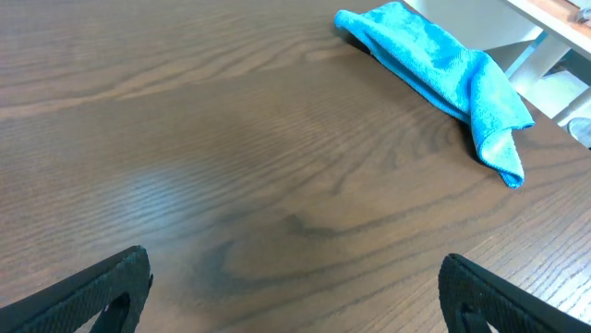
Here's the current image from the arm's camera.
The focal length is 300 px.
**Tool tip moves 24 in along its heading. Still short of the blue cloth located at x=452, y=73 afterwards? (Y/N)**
N

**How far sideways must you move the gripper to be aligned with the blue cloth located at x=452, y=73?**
Right 19.6 cm

